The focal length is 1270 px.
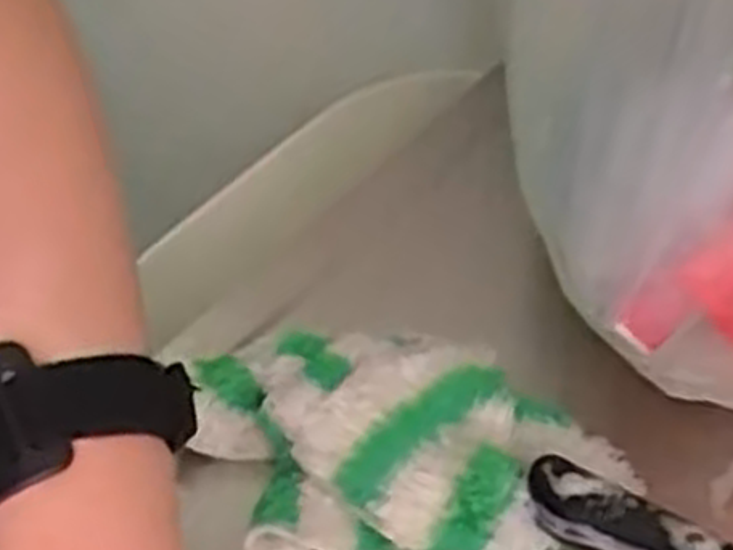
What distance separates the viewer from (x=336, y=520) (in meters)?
0.390

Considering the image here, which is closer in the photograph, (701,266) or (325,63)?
(701,266)

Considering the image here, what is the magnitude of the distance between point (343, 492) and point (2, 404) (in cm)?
12.2

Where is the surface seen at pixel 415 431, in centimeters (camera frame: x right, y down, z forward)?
(1.5, 4.9, 39.1)

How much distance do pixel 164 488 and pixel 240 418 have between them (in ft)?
0.337

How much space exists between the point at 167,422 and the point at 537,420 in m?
0.135

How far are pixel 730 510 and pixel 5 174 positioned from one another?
0.787ft

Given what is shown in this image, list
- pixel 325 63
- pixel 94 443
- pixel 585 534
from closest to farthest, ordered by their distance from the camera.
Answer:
pixel 94 443 < pixel 585 534 < pixel 325 63

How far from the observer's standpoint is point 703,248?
37.3cm

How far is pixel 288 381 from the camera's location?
0.410 metres

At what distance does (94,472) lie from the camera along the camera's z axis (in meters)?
0.306

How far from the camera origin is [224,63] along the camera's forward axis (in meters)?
0.874

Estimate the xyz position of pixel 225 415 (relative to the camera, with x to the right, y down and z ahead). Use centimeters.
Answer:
(-4.7, 4.7, 42.4)

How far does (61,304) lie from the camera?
0.326m

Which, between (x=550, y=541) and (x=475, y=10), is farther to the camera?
(x=475, y=10)

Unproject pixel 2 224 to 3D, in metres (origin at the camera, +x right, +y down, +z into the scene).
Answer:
(-0.094, -0.013, 0.328)

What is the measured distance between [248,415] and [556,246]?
0.383 ft

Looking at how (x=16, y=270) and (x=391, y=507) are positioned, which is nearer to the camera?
(x=16, y=270)

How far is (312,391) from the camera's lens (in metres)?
0.403

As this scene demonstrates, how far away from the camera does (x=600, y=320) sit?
1.286ft

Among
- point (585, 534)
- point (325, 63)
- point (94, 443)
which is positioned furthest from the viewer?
point (325, 63)

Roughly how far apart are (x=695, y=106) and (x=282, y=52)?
512mm

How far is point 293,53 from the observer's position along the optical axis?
2.718 ft
